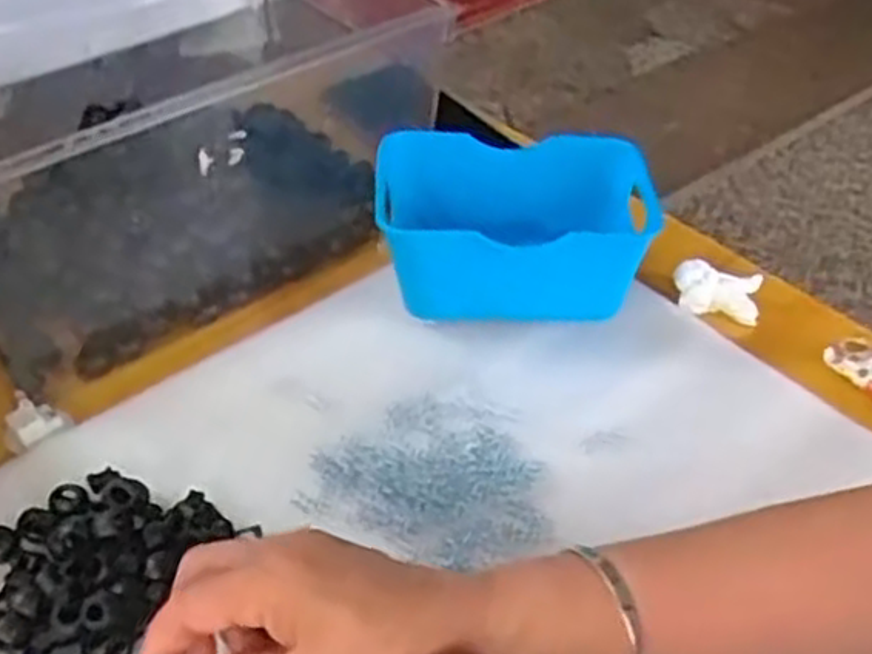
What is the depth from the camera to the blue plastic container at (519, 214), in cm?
56.3
